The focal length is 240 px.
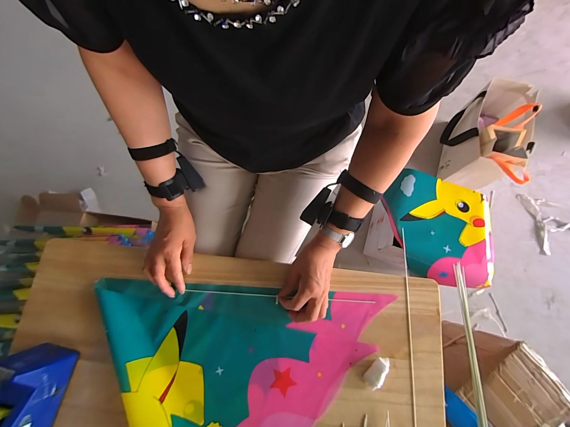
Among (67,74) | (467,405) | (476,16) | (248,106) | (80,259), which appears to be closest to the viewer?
(476,16)

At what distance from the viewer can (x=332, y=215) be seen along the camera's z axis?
0.41 metres

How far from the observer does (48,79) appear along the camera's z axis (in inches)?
43.39

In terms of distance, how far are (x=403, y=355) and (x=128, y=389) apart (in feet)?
1.57

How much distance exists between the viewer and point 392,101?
0.977ft

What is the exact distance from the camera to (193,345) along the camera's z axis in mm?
447

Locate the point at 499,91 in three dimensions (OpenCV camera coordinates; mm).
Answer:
(841, -479, 957)

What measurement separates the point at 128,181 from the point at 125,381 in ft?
3.03

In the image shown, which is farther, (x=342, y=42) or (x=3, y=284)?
(x=3, y=284)

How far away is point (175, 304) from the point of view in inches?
18.15

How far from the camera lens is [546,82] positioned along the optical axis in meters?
1.23

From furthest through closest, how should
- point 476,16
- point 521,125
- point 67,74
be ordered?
point 67,74 > point 521,125 > point 476,16

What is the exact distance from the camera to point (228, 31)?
0.20m

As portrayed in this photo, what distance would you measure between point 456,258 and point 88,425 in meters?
0.92

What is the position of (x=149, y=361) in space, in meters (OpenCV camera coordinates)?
(-0.238, 0.261, 0.432)

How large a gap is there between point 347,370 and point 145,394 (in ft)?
1.14

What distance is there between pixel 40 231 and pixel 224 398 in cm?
97.3

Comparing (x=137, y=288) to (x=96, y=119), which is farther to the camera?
(x=96, y=119)

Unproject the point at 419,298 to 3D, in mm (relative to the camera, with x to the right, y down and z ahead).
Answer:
(256, 162, 467)

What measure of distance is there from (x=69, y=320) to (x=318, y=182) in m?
0.53

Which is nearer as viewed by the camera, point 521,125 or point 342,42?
point 342,42

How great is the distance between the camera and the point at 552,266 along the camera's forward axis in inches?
39.73

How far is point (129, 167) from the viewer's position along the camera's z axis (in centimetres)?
112.3
